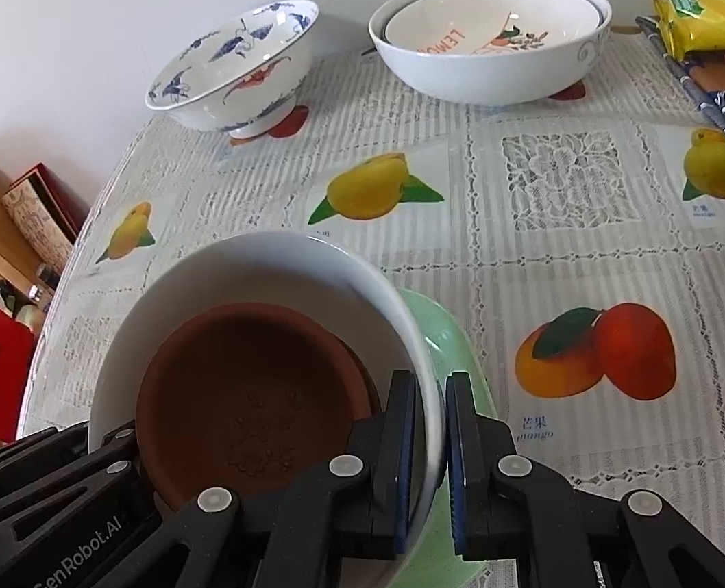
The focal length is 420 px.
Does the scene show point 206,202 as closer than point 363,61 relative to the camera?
Yes

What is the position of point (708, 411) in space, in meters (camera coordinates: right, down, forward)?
(0.162, 0.060, 0.146)

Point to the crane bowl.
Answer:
[236,70]

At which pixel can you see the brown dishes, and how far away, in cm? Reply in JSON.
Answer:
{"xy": [250, 398], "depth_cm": 12.9}

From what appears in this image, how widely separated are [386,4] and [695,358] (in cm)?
36.3

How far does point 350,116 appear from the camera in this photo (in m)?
0.34

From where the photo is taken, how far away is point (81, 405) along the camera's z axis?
0.901ft

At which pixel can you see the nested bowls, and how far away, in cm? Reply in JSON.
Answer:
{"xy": [490, 36], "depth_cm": 33.1}

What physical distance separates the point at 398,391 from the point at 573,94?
11.82 inches

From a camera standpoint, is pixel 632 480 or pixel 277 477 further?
pixel 632 480

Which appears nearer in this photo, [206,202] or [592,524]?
[592,524]

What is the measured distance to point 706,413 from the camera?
5.76 inches

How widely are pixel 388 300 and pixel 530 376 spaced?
11.5 centimetres

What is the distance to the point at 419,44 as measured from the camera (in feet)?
1.08

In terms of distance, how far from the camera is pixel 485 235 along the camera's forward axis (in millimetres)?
237

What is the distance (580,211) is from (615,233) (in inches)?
1.01

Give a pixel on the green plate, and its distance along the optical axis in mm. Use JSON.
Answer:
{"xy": [456, 350], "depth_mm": 163}

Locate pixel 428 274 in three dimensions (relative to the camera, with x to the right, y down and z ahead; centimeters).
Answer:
(3.7, -1.1, 23.5)

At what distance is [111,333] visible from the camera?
11.80 inches

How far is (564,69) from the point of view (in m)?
0.23

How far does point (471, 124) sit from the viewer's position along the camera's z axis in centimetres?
28.8
